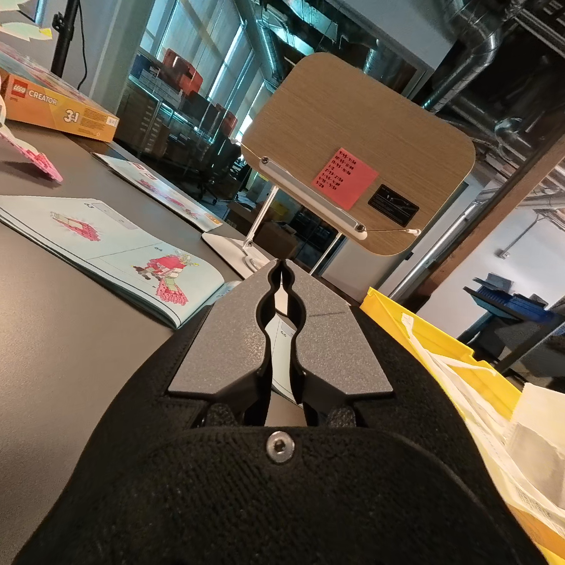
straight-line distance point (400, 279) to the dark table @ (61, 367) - 174.0 inches
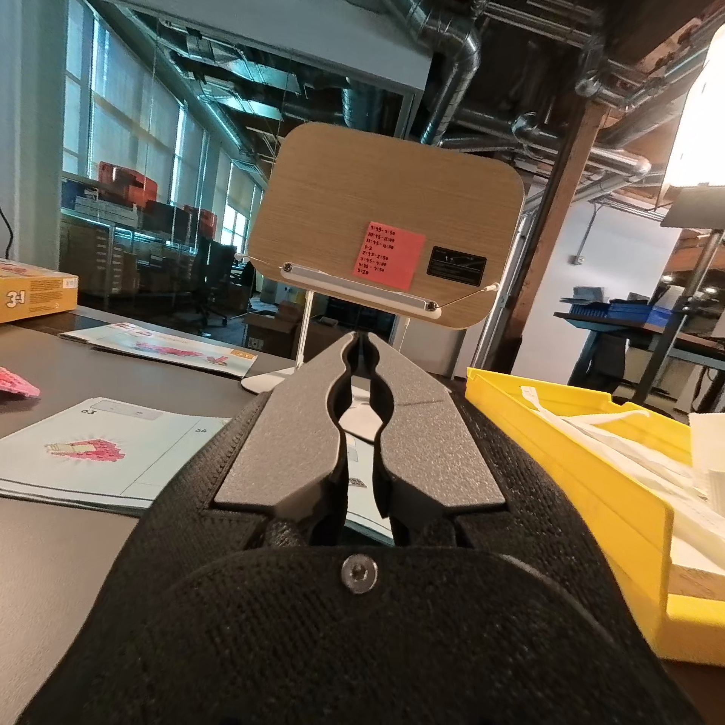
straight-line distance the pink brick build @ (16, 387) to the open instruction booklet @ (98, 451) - 4.0 inches
